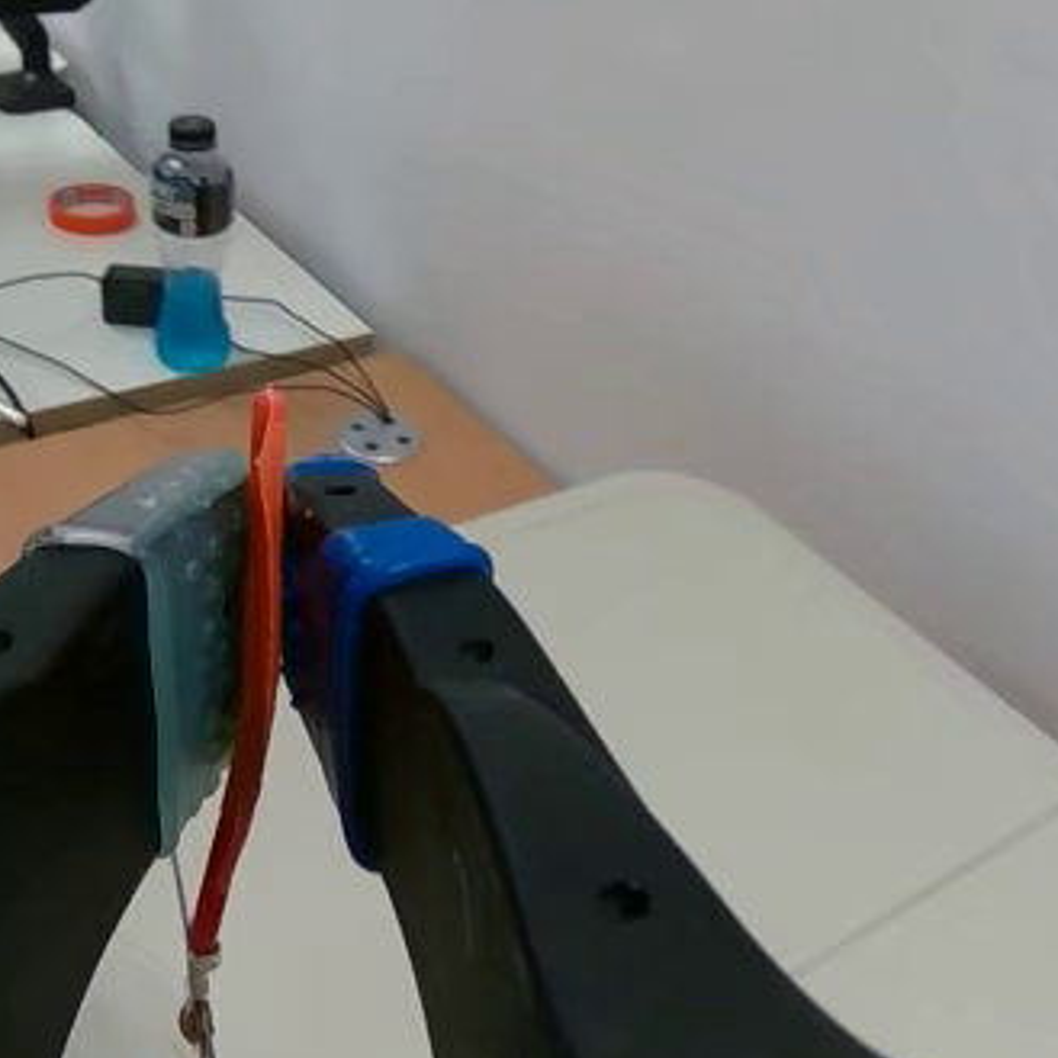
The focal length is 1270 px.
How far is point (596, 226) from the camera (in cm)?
91.8
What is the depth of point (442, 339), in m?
1.13
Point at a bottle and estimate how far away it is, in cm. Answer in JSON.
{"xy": [194, 178], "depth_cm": 102.3}
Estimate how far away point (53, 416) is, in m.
1.06
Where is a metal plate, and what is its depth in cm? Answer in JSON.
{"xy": [400, 435], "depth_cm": 108.7}
